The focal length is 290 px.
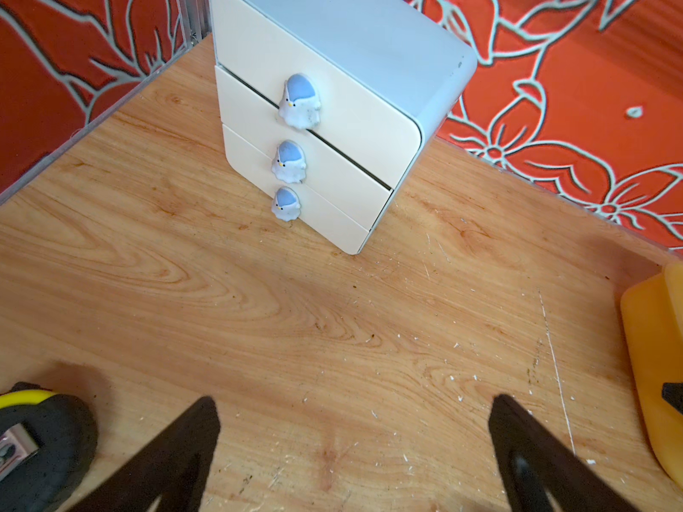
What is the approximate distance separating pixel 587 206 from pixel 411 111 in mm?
508

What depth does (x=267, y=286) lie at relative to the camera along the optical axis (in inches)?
10.80

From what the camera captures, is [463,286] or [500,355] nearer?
[500,355]

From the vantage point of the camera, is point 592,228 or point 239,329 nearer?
point 239,329

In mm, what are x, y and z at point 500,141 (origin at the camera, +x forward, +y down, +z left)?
(457, -176, -261)

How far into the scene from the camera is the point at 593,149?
42.8cm

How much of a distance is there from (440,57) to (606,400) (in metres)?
0.375

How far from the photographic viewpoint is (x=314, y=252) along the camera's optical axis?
0.995 feet

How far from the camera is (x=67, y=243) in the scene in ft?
0.817

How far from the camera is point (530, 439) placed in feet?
0.237

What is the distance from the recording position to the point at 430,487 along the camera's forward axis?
0.236 meters

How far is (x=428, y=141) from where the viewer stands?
0.615 ft

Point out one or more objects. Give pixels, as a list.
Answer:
- drawer cabinet (314, 132)

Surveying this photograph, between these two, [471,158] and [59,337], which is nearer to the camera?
[59,337]

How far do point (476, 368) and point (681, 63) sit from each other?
42.9 cm

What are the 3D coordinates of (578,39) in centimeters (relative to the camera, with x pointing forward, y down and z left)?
(34.0, -25.3, -29.4)

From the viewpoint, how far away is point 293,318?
0.268 metres

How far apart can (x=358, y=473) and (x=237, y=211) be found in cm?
24.7
